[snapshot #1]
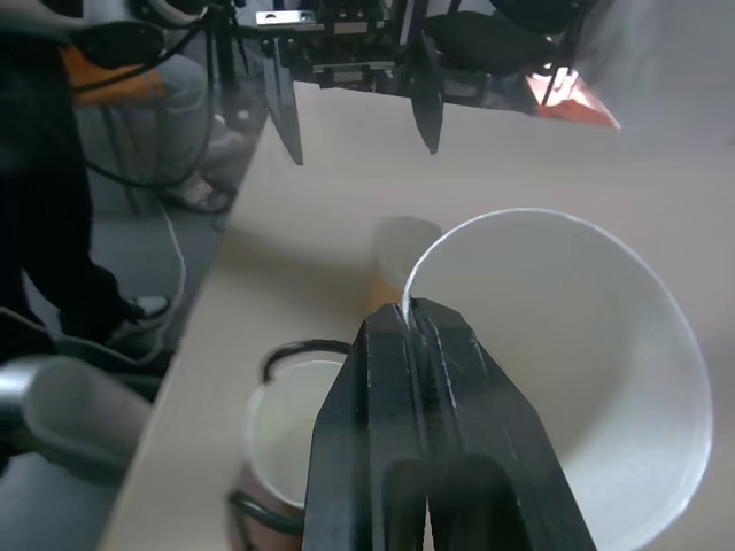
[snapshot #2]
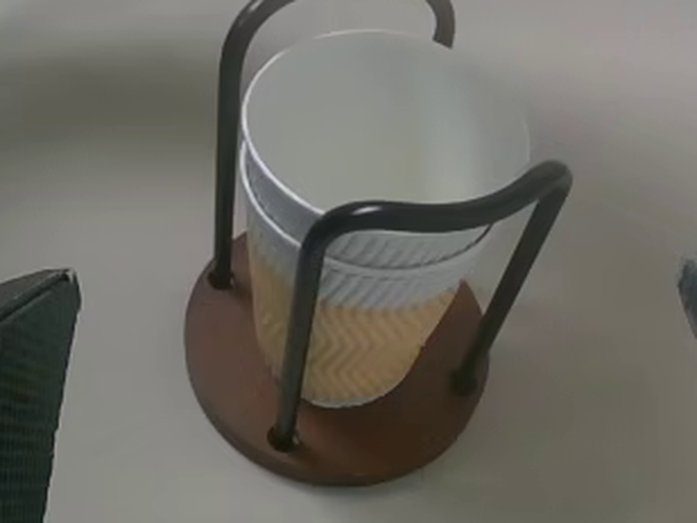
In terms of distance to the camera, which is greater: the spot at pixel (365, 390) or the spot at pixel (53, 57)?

The spot at pixel (53, 57)

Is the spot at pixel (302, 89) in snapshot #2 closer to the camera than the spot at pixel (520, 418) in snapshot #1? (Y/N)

N

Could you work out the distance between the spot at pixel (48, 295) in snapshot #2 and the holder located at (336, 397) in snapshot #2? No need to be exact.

19 centimetres

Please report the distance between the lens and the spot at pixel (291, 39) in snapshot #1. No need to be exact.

24 centimetres

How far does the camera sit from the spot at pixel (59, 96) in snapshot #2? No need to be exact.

37 centimetres

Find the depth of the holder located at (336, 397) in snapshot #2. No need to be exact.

28 centimetres

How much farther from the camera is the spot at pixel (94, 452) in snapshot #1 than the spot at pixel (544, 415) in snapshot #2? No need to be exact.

16 centimetres

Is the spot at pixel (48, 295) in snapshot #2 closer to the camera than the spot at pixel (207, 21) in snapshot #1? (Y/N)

Y

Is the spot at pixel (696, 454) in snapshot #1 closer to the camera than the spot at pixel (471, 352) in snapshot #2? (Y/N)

Y

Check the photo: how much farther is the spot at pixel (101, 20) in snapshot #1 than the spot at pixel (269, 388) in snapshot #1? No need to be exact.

8 centimetres

